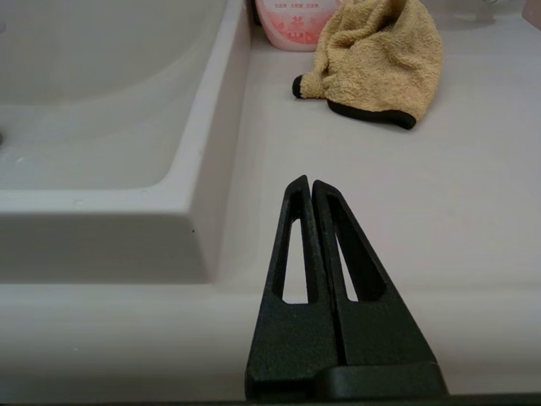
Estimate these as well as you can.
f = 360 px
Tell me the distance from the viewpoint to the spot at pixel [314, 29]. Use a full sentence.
From the viewpoint of this photo, the spot at pixel [314, 29] is 39.5 cm away.
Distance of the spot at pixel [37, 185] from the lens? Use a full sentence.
The distance between the lens and the spot at pixel [37, 185] is 33.4 cm.
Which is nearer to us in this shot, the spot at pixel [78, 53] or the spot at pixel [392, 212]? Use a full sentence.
In the comparison between the spot at pixel [78, 53] and the spot at pixel [392, 212], the closer to the camera is the spot at pixel [392, 212].
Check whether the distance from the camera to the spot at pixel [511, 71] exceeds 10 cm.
Yes
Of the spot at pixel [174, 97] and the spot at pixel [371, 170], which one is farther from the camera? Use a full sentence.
Of the pair the spot at pixel [371, 170] and the spot at pixel [174, 97], the one farther out is the spot at pixel [174, 97].
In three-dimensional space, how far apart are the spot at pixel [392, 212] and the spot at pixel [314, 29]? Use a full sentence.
The spot at pixel [392, 212] and the spot at pixel [314, 29] sit about 25.3 cm from each other.
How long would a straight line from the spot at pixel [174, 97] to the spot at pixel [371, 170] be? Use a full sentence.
A string stretched from the spot at pixel [174, 97] to the spot at pixel [371, 170] would measure 22.6 cm.
